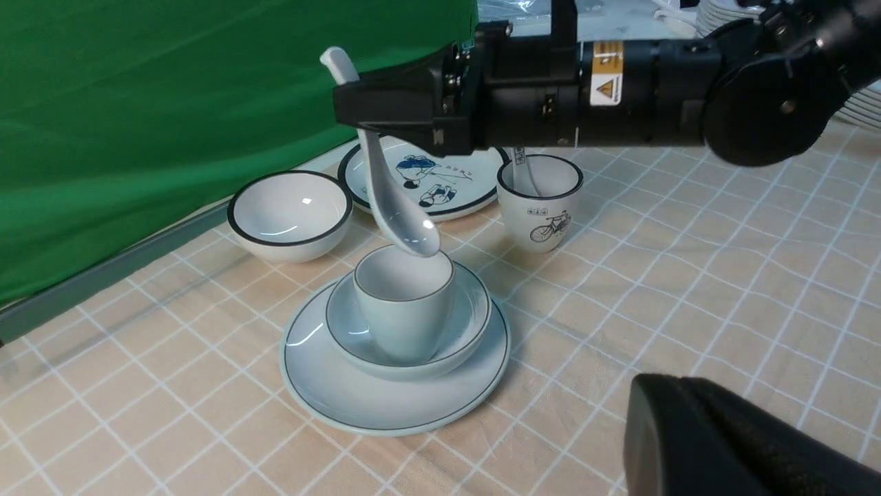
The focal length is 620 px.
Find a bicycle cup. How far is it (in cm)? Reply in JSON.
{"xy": [539, 207], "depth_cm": 53.9}
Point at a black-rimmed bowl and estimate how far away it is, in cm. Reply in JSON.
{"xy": [288, 213], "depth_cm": 61.2}
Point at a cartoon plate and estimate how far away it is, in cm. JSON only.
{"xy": [427, 183], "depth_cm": 69.0}
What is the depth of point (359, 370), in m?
0.447
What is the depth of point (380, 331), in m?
0.444
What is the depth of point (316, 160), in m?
0.748
